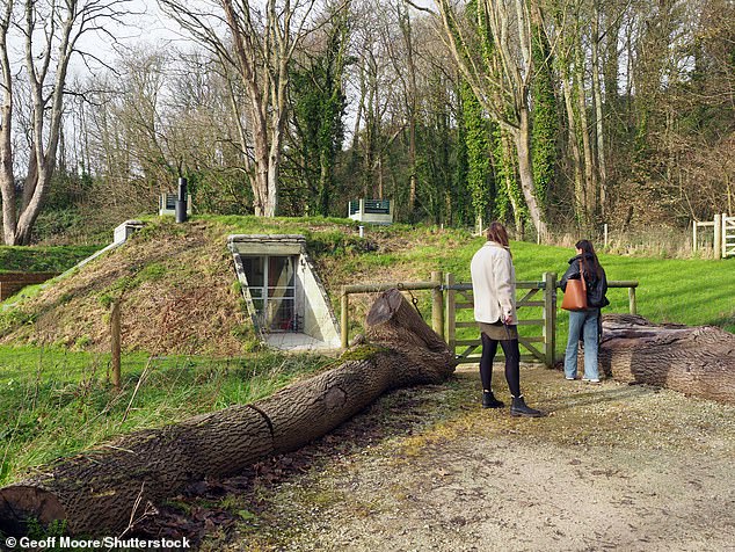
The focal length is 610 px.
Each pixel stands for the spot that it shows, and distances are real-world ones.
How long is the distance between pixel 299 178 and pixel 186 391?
88.2ft

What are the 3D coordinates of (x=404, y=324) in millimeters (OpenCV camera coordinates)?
(431, 567, 7141)

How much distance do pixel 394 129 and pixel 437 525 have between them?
3570 centimetres

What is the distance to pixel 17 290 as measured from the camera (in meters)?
17.1

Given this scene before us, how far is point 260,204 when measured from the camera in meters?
25.5

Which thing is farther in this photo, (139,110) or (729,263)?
(139,110)

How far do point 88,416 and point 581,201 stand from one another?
2768 cm

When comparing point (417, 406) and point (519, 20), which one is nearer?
point (417, 406)

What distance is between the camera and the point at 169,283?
48.5ft

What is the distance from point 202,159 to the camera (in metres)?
33.1

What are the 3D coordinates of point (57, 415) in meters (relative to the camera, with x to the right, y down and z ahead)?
(-2.36, 1.06, 4.61)

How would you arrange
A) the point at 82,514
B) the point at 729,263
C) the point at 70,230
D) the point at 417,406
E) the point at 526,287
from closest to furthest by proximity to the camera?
the point at 82,514 < the point at 417,406 < the point at 526,287 < the point at 729,263 < the point at 70,230

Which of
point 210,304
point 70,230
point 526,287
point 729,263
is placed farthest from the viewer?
point 70,230

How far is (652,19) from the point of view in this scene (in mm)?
27578

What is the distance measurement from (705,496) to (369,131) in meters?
32.6

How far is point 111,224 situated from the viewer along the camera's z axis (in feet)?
109

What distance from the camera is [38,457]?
3600mm

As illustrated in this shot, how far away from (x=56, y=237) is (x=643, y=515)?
1308 inches

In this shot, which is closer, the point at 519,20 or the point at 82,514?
the point at 82,514

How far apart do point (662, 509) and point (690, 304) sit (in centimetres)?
1107

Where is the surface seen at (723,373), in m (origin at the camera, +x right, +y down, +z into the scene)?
(3.78, 1.04, 6.43)

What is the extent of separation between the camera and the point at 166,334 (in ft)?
42.7

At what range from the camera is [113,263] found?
51.3ft
